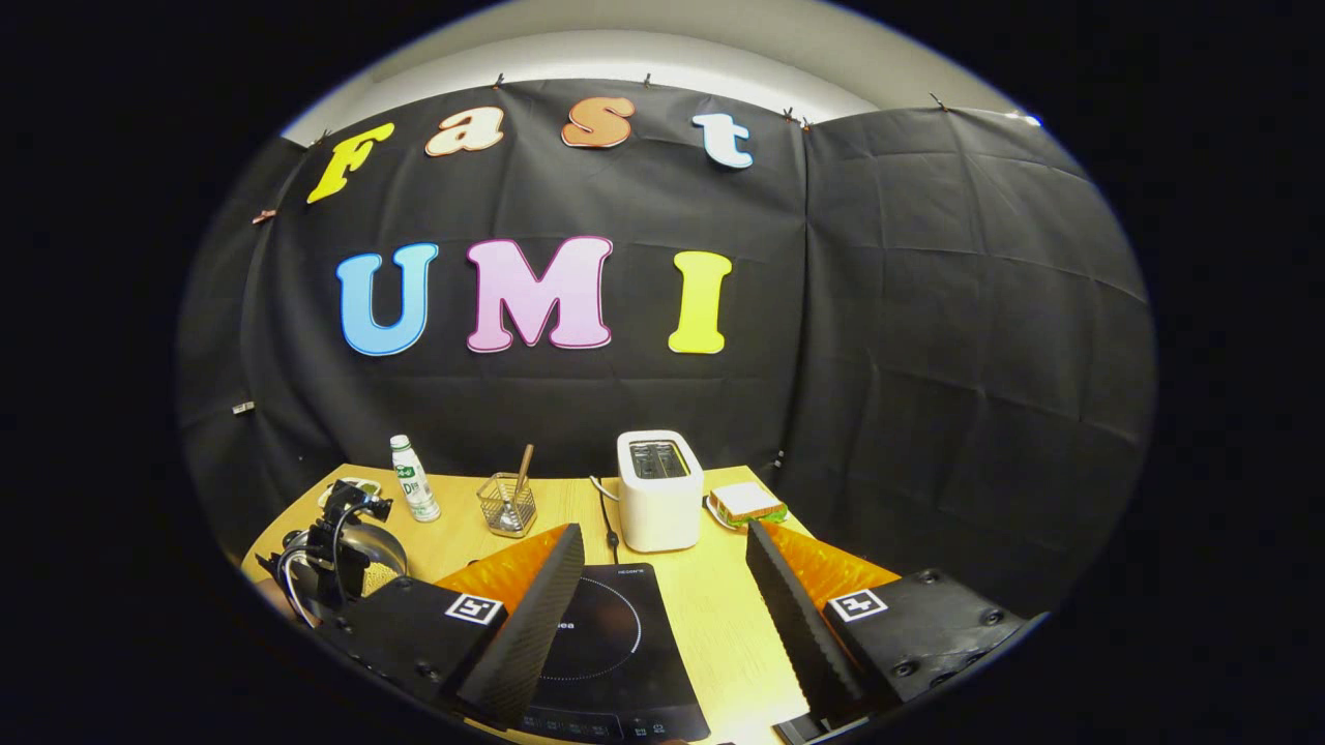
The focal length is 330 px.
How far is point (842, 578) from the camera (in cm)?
7.9
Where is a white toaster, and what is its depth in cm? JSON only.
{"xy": [659, 493], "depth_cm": 45.4}
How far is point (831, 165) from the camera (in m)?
0.813
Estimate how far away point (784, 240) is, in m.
0.933
